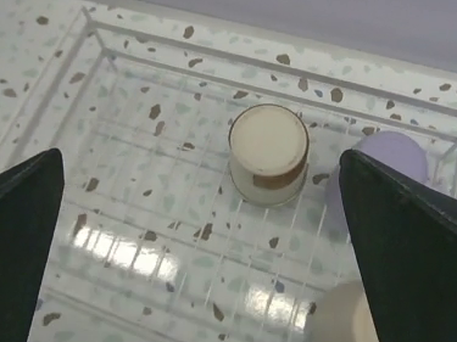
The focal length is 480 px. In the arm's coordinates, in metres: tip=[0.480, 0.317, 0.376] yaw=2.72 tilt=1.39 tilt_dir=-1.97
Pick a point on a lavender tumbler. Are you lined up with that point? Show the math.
Lavender tumbler: pixel (397, 151)
Spot straight below the gripper: (245, 305)
Gap right in the image ≈ 0.126 m
Gap up in the image ≈ 0.090 m
Image right, in the arm's axes = (cos(yaw), sin(yaw)) = (cos(2.72), sin(2.72)) = (-0.912, 0.409)
Image up, in the arm's axes = (-sin(yaw), cos(yaw)) = (-0.409, -0.912)
Move = gap right × image right + gap up × image up = 0.126 × (-0.912, 0.409) + 0.090 × (-0.409, -0.912) = (-0.152, -0.031) m
Goal = tip + move = (0.480, 0.317) + (-0.152, -0.031) = (0.328, 0.286) m
Distance to move = √((-0.152)² + (-0.031)²) = 0.155 m
Lined up (within 0.02 m)? 0.155 ≥ 0.02, so no
